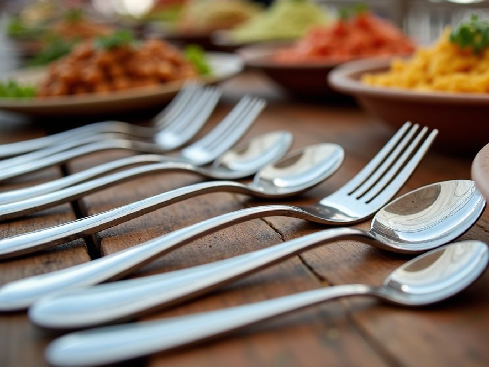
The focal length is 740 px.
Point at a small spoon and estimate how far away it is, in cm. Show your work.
Position in the image: (170, 287)
Opposite edges: (32, 321), (482, 202)
Span in pixels = √((482 − 32)² + (321 − 202)²) = 465 px
Physical span ≈ 18.3 cm
Distance = focal length × physical span ÷ span in pixels = 740 × 18.3 ÷ 465 = 29.1 cm
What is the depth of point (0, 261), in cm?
33.0
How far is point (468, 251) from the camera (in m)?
0.29
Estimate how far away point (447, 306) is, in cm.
28.5
